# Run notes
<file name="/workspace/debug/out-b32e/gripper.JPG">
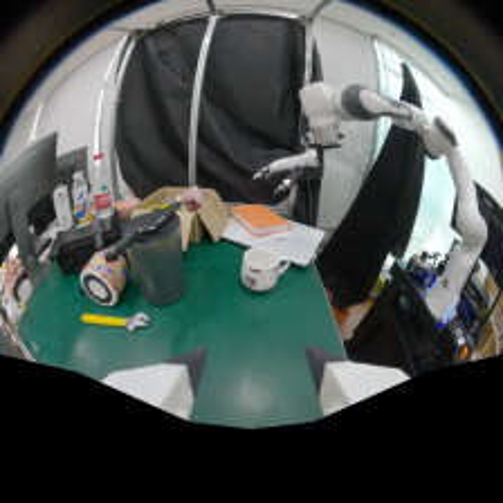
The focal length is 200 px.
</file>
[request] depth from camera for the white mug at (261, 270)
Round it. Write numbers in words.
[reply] Forty-four centimetres.
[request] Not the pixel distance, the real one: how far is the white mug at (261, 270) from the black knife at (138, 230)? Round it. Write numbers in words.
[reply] Twenty-seven centimetres.
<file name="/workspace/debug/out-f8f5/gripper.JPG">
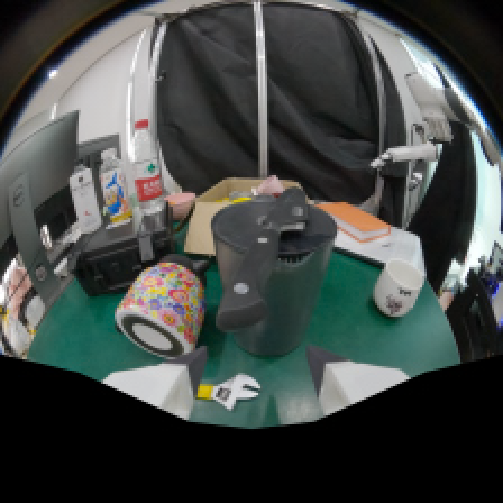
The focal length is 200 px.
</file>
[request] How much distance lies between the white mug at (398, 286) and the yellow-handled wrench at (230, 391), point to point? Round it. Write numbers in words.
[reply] Twenty-nine centimetres.
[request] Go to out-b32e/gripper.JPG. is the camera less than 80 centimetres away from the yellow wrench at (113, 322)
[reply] Yes.
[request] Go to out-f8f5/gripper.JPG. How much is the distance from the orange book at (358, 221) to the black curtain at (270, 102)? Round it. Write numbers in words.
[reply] Fifty-three centimetres.
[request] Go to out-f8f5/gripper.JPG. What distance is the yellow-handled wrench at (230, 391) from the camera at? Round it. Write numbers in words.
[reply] Twenty centimetres.
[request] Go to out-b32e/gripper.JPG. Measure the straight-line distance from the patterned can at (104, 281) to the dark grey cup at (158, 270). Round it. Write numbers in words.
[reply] Fourteen centimetres.
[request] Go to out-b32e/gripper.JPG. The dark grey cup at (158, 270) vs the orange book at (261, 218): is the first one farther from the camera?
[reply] No.
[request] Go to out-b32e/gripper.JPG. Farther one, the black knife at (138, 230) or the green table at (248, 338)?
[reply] The green table.
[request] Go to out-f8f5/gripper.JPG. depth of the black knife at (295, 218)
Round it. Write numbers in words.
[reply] Seventeen centimetres.
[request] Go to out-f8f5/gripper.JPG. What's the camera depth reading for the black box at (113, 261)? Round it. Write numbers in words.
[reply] Thirty-two centimetres.
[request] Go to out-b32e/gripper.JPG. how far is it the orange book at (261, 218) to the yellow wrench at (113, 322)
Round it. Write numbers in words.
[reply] Sixty-one centimetres.
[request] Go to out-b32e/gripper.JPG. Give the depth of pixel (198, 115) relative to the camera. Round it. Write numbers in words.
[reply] Seventy centimetres.
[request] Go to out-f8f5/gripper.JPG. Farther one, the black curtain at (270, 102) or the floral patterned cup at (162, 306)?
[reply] The black curtain.
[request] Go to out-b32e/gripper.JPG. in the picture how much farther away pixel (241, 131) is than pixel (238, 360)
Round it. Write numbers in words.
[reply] Fifty centimetres.
